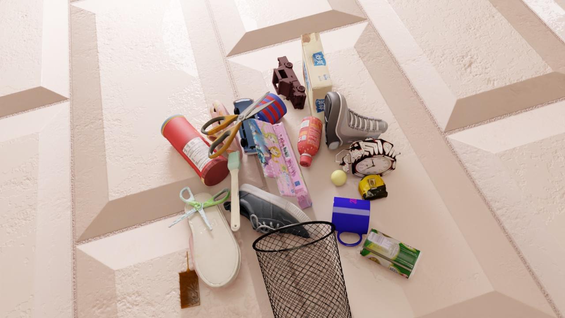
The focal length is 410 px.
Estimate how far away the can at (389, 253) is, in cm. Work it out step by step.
Edges: (364, 240), (415, 265)
Actual span parallel to the image plane: about 12.7 cm
Apparent span = sqrt((415 - 364)^2 + (265 - 240)^2) = 57 px
Depth = focal length * actual span / apparent span = 410 * 12.7 / 57 = 91.4 cm
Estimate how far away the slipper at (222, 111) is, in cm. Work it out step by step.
Edges: (220, 102), (241, 158)
Actual span parallel to the image plane: about 16.4 cm
Apparent span = sqrt((241 - 220)^2 + (158 - 102)^2) = 60 px
Depth = focal length * actual span / apparent span = 410 * 16.4 / 60 = 112.1 cm
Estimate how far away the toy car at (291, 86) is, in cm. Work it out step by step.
Edges: (277, 58), (303, 107)
Actual span parallel to the image plane: about 16.3 cm
Apparent span = sqrt((303 - 277)^2 + (107 - 58)^2) = 55 px
Depth = focal length * actual span / apparent span = 410 * 16.3 / 55 = 121.5 cm
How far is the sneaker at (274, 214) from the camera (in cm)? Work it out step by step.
Edges: (239, 205), (309, 234)
Actual span parallel to the image plane: about 17.9 cm
Apparent span = sqrt((309 - 239)^2 + (234 - 205)^2) = 76 px
Depth = focal length * actual span / apparent span = 410 * 17.9 / 76 = 96.6 cm
